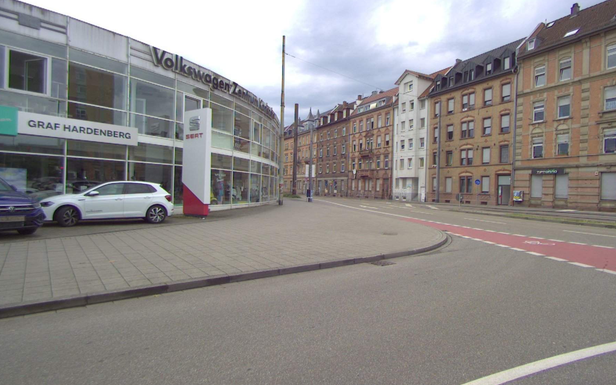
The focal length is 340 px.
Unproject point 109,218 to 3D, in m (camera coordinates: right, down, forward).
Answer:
(-7.05, 0.90, 12.18)

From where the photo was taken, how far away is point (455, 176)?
142 feet

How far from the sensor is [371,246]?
864 cm

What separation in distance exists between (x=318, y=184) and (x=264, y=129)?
160 ft

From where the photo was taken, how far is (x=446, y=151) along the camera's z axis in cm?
4524

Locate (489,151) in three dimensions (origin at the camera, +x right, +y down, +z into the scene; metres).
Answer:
(20.96, -4.52, 39.16)

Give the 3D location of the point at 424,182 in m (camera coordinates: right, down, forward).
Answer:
(16.43, -1.40, 48.07)

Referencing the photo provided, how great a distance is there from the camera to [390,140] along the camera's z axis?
179 ft

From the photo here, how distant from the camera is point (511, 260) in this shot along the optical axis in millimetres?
7606

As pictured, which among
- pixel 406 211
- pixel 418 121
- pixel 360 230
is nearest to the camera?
pixel 360 230

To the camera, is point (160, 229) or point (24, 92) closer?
point (160, 229)

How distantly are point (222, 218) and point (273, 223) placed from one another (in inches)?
87.3

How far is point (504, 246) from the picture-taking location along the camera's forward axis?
380 inches

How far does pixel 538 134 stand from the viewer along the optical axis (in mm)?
34594

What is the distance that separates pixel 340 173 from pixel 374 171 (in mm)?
11009

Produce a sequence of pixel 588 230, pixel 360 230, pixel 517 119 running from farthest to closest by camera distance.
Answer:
pixel 517 119 > pixel 588 230 > pixel 360 230

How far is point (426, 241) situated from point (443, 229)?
412cm

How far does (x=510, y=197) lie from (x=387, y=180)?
20.4 m

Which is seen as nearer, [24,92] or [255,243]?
[255,243]

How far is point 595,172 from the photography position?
3001 centimetres

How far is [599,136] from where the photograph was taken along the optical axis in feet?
98.1

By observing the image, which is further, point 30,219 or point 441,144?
point 441,144

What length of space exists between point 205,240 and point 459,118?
137 ft
